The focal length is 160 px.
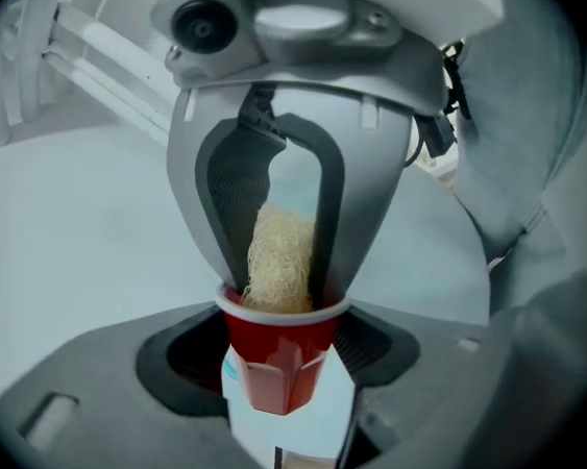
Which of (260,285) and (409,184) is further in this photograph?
(409,184)

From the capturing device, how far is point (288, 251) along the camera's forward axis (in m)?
0.09

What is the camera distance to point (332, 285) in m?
0.09

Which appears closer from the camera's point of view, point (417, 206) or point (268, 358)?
point (268, 358)

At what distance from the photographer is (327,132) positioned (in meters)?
0.06

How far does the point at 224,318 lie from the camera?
7.4 centimetres

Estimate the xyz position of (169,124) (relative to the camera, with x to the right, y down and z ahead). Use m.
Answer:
(-0.446, -0.396, 0.389)

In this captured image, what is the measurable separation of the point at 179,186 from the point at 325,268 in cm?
9.8

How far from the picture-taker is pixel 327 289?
9.5 centimetres

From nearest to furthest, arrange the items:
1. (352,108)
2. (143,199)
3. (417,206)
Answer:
(352,108) < (417,206) < (143,199)

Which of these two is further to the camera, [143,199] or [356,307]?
[143,199]

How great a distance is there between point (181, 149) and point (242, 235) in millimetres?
64

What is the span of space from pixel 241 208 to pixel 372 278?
34.8 centimetres

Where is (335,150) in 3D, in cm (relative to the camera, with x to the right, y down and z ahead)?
(1.8, -3.6, 6.1)

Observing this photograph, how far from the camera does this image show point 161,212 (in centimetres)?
62.8

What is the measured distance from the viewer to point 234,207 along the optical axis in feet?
0.30

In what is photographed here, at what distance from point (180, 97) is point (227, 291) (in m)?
0.12

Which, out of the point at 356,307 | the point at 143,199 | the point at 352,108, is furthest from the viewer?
the point at 143,199

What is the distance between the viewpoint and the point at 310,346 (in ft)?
0.21

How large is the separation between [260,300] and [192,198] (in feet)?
0.22

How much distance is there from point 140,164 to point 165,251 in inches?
19.93

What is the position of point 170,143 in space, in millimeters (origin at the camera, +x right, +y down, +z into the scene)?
(-71, -53, 67)

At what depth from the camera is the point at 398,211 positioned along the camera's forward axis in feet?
1.07
